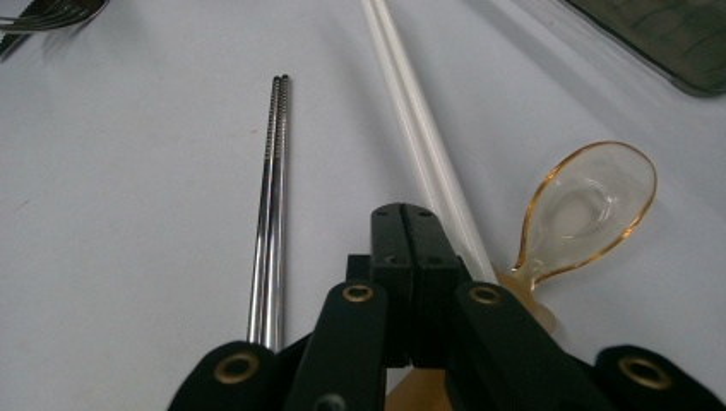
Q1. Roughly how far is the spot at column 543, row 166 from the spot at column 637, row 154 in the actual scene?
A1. 3.0 centimetres

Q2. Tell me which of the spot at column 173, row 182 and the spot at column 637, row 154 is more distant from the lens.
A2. The spot at column 173, row 182

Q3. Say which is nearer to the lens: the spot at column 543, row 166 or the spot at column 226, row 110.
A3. The spot at column 543, row 166

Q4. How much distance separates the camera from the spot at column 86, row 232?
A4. 13.9 centimetres

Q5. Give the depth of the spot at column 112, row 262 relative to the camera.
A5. 13.3 centimetres

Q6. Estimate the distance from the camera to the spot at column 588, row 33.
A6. 14.4 centimetres

